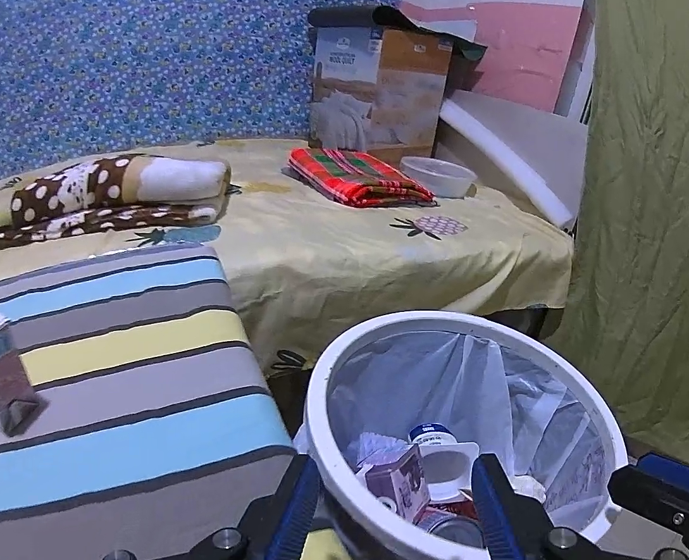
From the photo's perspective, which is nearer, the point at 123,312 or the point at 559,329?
the point at 123,312

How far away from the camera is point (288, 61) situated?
131.3cm

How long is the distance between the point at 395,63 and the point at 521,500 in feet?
4.025

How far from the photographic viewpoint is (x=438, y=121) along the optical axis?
129.9cm

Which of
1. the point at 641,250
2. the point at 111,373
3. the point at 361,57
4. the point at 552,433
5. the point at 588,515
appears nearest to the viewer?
the point at 588,515

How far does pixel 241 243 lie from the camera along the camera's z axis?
0.621m

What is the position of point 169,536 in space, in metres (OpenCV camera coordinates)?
(-0.092, 0.118, 0.147)

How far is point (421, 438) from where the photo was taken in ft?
1.043

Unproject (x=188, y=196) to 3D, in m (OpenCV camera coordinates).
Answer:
(-0.286, -0.163, 0.671)

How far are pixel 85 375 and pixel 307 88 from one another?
4.687 ft

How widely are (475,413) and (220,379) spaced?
245 millimetres

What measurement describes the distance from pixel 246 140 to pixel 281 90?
0.757ft

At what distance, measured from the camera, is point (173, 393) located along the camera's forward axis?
9.13 inches

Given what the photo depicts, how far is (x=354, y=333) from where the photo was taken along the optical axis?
1.000 feet

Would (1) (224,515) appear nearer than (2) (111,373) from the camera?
Yes

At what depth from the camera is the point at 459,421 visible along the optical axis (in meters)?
0.354

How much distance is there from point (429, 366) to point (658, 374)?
2.666 ft

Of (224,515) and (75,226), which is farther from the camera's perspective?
(75,226)

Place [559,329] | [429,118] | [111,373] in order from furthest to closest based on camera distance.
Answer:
1. [429,118]
2. [559,329]
3. [111,373]

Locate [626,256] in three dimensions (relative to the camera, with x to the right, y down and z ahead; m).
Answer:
(0.683, -0.094, 0.784)

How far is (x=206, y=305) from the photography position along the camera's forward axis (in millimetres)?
324

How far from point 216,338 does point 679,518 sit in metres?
0.305

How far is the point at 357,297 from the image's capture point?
0.635 metres
